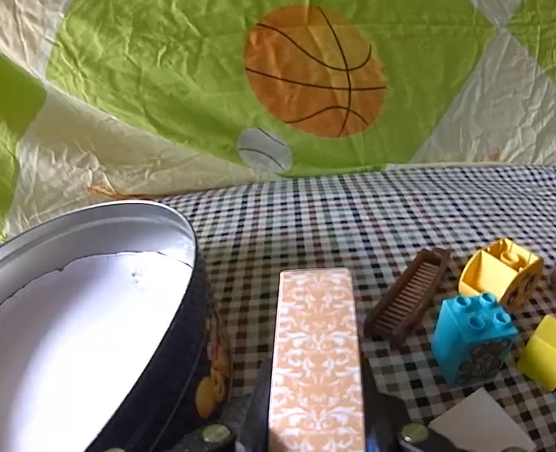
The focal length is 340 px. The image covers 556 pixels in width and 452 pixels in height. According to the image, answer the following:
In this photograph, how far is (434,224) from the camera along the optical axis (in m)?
0.29

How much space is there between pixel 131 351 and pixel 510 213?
374 millimetres

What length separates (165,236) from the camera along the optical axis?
25.0cm

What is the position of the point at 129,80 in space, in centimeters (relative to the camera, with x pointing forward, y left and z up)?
(32.4, 16.4, 16.5)

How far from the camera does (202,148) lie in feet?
1.28

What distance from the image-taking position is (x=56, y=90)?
320 mm

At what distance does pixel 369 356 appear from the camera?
17.3 centimetres

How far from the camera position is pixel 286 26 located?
0.31 metres

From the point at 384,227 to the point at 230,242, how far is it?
0.14 metres

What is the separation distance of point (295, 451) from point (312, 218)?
263 millimetres

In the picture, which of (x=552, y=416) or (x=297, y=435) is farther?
(x=552, y=416)

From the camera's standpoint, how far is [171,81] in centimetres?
33.1

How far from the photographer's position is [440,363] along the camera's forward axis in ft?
0.51

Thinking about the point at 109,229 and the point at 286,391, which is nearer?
the point at 286,391

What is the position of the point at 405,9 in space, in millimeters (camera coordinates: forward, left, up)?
(302, -130, 249)

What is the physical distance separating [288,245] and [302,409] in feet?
0.69

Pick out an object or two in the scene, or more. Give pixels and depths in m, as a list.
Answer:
- brown comb (408,305): 0.189 m
- long orange patterned box (317,382): 0.084 m
- basketball-print quilt (314,72): 0.339 m
- round metal tin (49,343): 0.203 m
- yellow cube (549,352): 0.123 m

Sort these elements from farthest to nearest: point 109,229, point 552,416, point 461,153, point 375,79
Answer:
point 461,153, point 375,79, point 109,229, point 552,416
